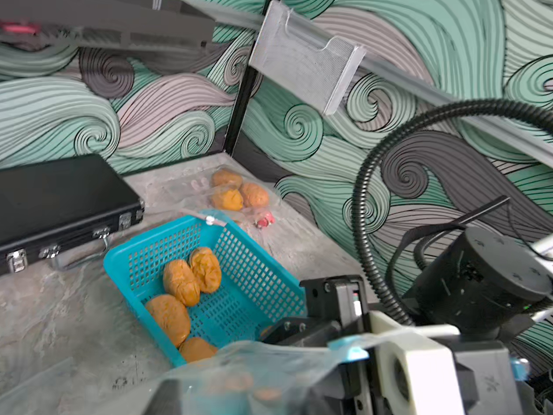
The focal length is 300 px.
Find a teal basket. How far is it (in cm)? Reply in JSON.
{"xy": [258, 296], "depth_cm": 58.6}
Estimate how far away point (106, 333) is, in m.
0.482
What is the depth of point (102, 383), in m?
0.431
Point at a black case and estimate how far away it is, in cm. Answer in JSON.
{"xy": [26, 211], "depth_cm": 52.5}
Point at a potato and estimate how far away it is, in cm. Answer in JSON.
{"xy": [179, 277], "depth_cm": 54.0}
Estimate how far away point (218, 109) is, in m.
0.944
